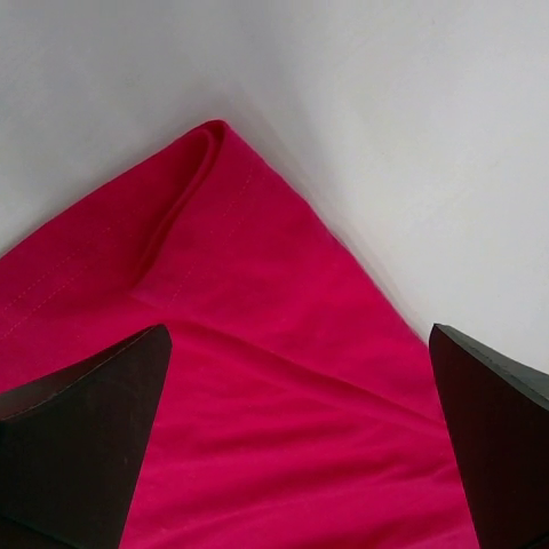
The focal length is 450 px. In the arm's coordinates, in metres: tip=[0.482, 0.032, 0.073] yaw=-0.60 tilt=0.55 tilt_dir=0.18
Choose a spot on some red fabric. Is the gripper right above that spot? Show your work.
Red fabric: at (299, 435)
Going straight down, the gripper lands at: (250, 266)
Gap right in the picture ≈ 0.022 m
Gap up in the picture ≈ -0.110 m
Picture right, in the arm's axes = (cos(yaw), sin(yaw)) = (cos(-0.60), sin(-0.60)) = (0.825, -0.565)
Picture up, in the arm's axes = (-sin(yaw), cos(yaw)) = (0.565, 0.825)
Move = gap right × picture right + gap up × picture up = 0.022 × (0.825, -0.565) + (-0.110) × (0.565, 0.825) = (-0.044, -0.103) m
Goal = tip + move = (0.482, 0.032) + (-0.044, -0.103) = (0.438, -0.071) m
Distance to move = √((-0.044)² + (-0.103)²) = 0.112 m
Lined up (within 0.02 m)? 0.112 ≥ 0.02, so no
